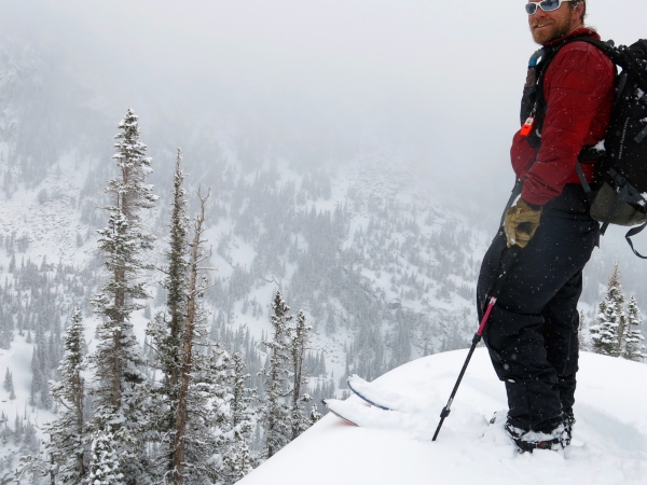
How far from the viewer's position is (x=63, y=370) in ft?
60.7

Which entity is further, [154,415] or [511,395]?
[154,415]

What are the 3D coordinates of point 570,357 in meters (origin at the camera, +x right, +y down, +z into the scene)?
(2.01, 0.92, 3.53)

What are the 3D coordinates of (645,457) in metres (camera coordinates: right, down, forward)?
(2.44, 1.62, 3.32)

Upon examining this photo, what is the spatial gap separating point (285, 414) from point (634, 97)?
81.4ft

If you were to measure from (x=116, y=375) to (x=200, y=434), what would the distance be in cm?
331

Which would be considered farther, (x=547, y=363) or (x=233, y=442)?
(x=233, y=442)

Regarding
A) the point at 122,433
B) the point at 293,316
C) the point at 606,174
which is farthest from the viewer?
the point at 293,316

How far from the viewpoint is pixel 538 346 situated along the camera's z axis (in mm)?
3077

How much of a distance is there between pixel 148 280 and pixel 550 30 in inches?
600

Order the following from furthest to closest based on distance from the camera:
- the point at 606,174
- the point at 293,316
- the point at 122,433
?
the point at 293,316 > the point at 122,433 > the point at 606,174

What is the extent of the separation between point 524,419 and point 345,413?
1312 mm

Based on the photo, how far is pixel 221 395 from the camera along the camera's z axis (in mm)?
16080

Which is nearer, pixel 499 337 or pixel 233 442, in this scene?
pixel 499 337

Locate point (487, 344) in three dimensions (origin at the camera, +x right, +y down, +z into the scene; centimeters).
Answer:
(121, 74, 321)

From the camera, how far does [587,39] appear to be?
2.68m

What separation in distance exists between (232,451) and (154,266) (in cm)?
918

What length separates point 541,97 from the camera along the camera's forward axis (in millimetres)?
2894

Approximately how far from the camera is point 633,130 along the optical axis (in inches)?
102

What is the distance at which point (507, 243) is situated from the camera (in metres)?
3.00

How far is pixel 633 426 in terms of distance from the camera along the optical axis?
372 centimetres

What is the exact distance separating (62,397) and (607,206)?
19.9m

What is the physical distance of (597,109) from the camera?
2680mm
